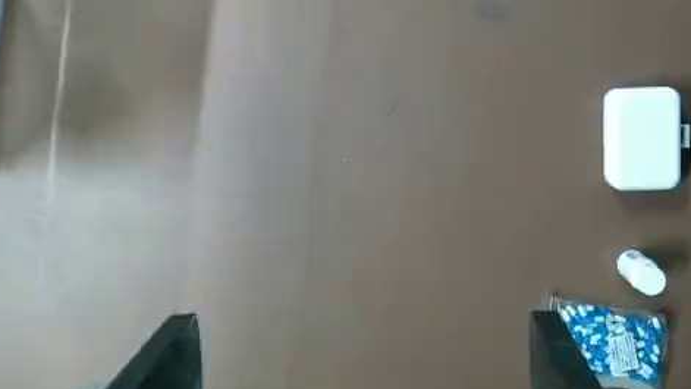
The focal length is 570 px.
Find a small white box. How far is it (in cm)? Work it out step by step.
Position in the image: (644, 126)
Opposite edges: (644, 88), (644, 190)
Span in pixels = 190 − 88 = 102 px
Real span ≈ 10.7 cm
Distance from the camera = focal length × real span / span in pixels = 570 × 10.7 / 102 = 59.8 cm
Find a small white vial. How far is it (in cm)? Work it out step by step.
Position in the image: (644, 276)
Opposite edges: (622, 253), (660, 291)
Span in pixels = √((660 − 622)² + (291 − 253)²) = 54 px
Real span ≈ 5.6 cm
Distance from the camera = focal length × real span / span in pixels = 570 × 5.6 / 54 = 59.1 cm
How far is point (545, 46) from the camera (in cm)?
62.3
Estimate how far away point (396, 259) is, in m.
0.64
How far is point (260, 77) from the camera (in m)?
0.63
